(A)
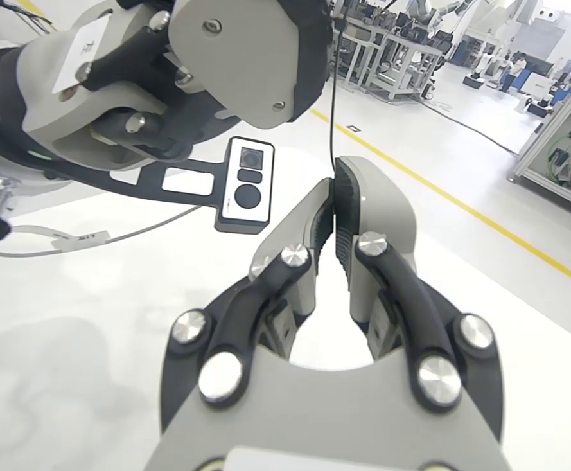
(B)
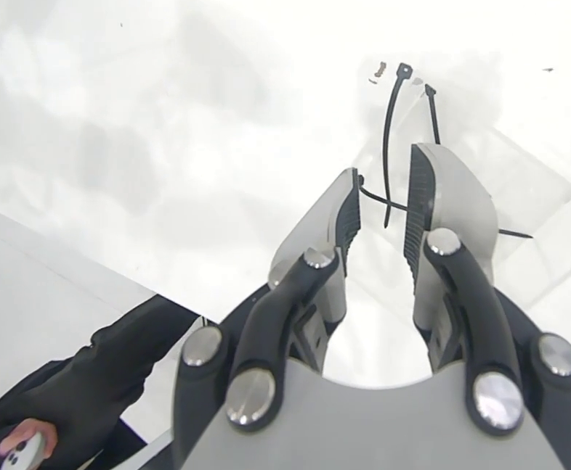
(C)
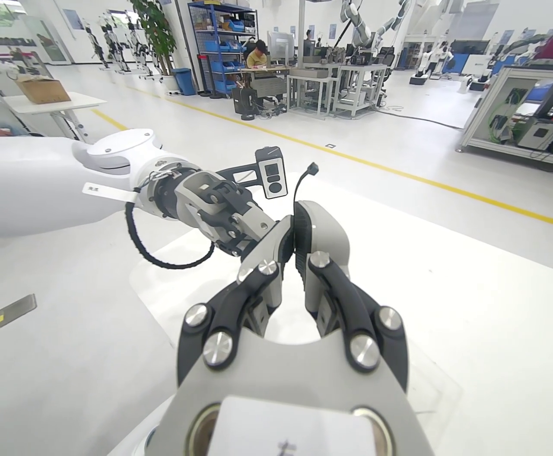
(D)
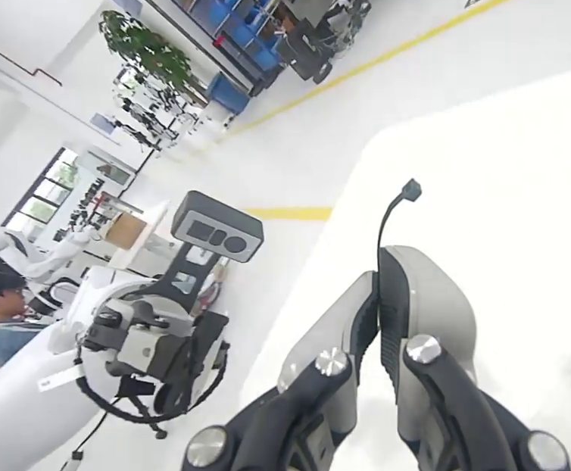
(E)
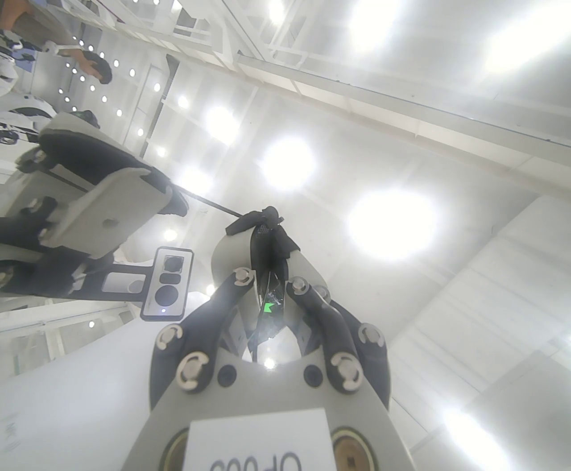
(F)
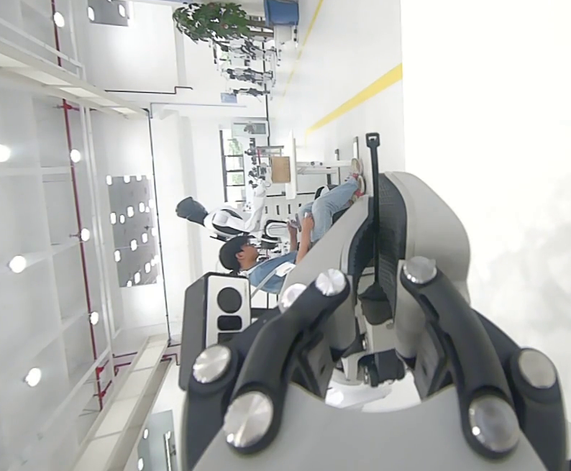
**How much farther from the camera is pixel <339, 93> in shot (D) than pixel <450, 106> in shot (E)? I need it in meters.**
0.88 m.

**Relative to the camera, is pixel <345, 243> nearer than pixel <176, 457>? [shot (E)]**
No.

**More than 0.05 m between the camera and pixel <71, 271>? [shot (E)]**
Yes.

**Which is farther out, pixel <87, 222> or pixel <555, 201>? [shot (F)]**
Pixel <87, 222>.

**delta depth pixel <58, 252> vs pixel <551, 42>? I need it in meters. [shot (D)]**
1.51 m.

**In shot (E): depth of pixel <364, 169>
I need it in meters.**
2.85 m.

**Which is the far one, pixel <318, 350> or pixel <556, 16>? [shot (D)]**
Pixel <556, 16>.

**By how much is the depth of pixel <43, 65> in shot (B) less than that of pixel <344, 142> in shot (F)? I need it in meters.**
2.89 m.

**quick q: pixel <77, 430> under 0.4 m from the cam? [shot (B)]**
No.

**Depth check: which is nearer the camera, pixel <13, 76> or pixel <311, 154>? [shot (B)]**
Pixel <311, 154>.

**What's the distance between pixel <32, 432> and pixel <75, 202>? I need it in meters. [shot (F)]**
3.44 m.

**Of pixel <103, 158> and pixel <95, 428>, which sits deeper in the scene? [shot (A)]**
Pixel <95, 428>.

